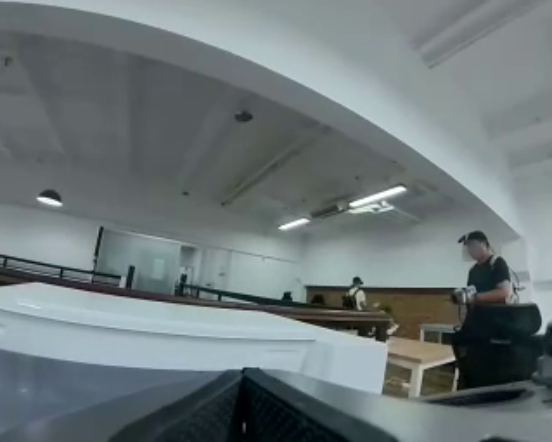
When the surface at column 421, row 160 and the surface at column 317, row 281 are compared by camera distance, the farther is the surface at column 317, row 281.
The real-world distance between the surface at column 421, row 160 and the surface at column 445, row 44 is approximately 1.27 m.
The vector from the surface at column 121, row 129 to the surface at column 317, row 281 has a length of 4.74 m.
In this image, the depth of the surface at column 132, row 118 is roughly 3.02 m.
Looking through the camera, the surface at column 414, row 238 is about 4.74 m away.
